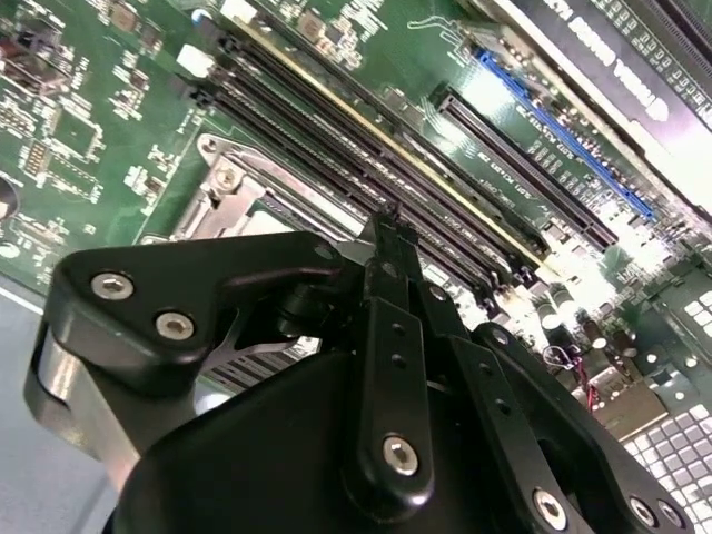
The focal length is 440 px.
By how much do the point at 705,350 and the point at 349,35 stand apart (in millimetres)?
178

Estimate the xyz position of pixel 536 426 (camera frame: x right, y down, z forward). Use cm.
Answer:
(4.0, 3.6, 9.7)

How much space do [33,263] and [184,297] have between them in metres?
0.174

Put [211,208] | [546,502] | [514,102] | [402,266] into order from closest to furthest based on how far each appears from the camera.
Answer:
[546,502]
[402,266]
[514,102]
[211,208]

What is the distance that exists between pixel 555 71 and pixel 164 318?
3.44 inches

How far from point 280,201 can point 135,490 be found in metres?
0.134

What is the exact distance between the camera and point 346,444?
0.067m

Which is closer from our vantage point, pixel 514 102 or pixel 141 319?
pixel 141 319

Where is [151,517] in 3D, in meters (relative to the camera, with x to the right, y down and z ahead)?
(-0.023, 0.029, 0.049)

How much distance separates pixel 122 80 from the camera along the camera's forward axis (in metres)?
0.159

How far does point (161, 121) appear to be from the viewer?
0.545 feet

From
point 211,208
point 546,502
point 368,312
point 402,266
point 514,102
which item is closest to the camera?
point 546,502

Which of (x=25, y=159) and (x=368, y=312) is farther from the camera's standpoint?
(x=25, y=159)

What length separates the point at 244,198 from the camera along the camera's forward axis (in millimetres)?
172

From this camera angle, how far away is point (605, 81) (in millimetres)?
87

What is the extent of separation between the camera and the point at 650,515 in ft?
0.247

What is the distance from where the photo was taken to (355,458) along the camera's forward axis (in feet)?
0.202

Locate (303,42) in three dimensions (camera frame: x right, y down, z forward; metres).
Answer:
(-0.017, -0.075, 0.148)

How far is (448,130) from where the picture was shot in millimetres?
161

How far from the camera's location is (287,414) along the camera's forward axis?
7.0cm

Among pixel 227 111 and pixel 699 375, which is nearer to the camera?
pixel 227 111

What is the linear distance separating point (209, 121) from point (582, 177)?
0.143 meters

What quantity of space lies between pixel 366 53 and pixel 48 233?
159 mm
